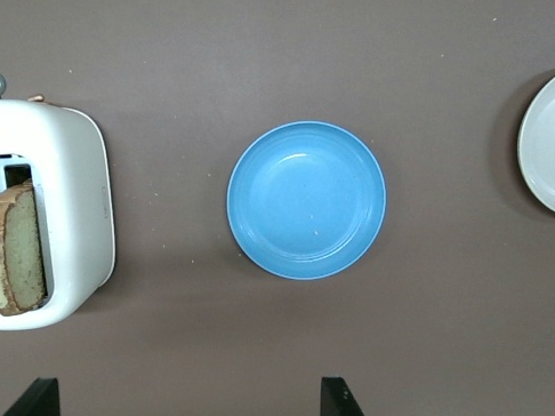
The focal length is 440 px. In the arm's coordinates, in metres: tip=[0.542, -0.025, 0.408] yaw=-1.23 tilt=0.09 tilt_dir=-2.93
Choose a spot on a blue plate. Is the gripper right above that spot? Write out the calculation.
Blue plate: pixel (305, 202)
Going straight down, the gripper lands at: (215, 211)
Gap right in the picture ~ 0.115 m
Gap up in the picture ~ 0.010 m
Picture right, in the arm's axes = (cos(yaw), sin(yaw)) = (cos(-1.23), sin(-1.23)) = (0.334, -0.942)
Picture up, in the arm's axes = (-sin(yaw), cos(yaw)) = (0.942, 0.334)
Move = gap right * picture right + gap up * picture up = 0.115 * (0.334, -0.942) + 0.010 * (0.942, 0.334) = (0.048, -0.105) m
Goal = tip + move = (0.542, -0.025) + (0.048, -0.105) = (0.590, -0.130) m
Distance to move = sqrt(0.048**2 + (-0.105)**2) = 0.115 m
Lined up (within 0.02 m)? 0.115 >= 0.02, so no
